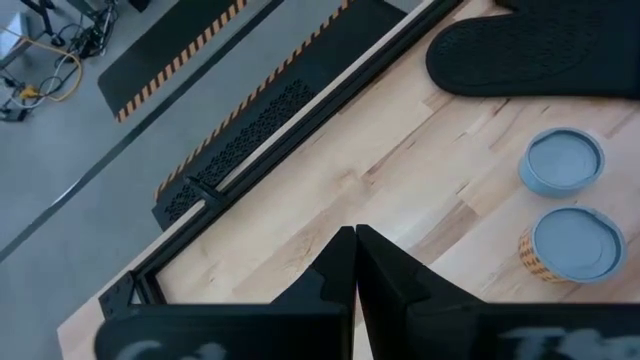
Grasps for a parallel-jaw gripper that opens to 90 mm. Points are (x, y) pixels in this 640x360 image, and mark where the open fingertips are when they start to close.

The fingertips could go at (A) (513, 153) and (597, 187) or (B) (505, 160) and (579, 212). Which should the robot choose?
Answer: A

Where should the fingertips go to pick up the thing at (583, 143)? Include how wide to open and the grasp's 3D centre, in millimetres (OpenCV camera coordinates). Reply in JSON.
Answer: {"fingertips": [[516, 145], [597, 193]], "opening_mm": 86, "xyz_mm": [241, -16, 335]}

